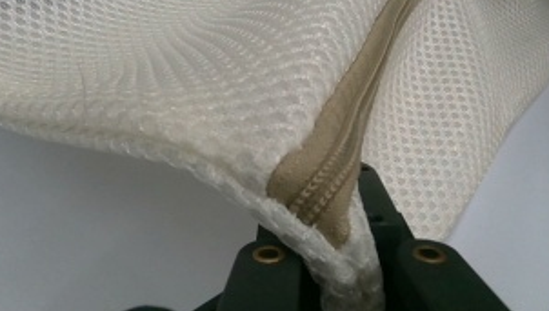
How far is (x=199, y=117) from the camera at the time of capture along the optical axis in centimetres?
8.3

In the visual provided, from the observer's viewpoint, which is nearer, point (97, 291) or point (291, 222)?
point (291, 222)

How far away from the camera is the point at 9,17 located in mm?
122

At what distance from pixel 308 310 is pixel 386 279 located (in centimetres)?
1.6

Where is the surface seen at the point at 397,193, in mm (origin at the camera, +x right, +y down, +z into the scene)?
(37, 11, 116)

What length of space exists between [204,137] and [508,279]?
0.128 metres

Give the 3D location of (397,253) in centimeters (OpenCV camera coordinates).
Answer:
(2.2, 1.8, 6.9)

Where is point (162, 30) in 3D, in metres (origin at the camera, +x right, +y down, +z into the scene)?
(-0.043, -0.048, 0.155)

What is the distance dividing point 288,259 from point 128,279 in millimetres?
67

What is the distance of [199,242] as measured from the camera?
0.414 ft

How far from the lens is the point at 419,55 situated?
0.166 meters

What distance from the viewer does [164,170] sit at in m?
0.131

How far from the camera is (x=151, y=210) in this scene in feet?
0.425

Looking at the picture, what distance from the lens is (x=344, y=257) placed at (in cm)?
7.4

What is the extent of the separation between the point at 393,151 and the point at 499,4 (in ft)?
0.460

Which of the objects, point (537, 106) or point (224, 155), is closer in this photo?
point (224, 155)

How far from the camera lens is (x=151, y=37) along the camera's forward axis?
147 millimetres

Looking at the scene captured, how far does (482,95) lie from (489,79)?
1.5 centimetres

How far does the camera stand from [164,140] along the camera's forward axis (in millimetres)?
80

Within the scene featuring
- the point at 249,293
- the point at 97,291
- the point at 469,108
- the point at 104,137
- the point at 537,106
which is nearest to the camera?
the point at 249,293

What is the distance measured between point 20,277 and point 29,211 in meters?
0.021

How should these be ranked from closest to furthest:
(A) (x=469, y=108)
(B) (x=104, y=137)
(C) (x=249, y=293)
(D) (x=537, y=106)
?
(C) (x=249, y=293), (B) (x=104, y=137), (A) (x=469, y=108), (D) (x=537, y=106)

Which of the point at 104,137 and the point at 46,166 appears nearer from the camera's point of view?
the point at 104,137
